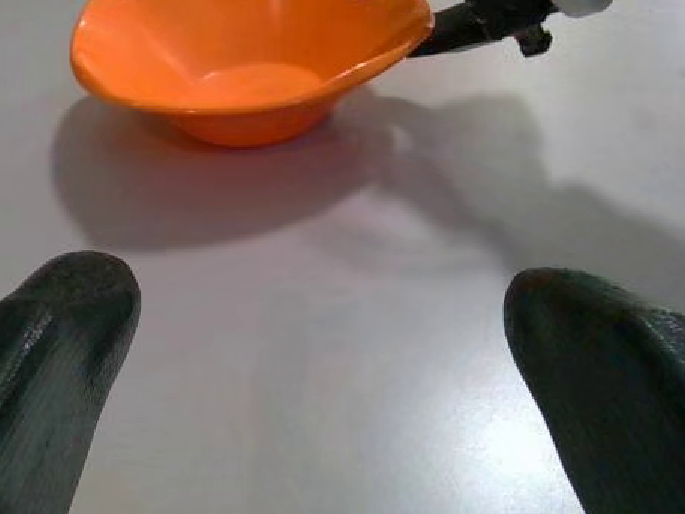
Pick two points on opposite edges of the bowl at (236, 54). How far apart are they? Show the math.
Real size ≈ 17.3 cm
Edge pixels: (86, 87), (430, 13)
Size in the image = sqrt((430 - 86)^2 + (87 - 13)^2) = 352 px
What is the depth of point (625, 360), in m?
0.070
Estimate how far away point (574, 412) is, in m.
0.081
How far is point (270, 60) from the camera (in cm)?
38.8
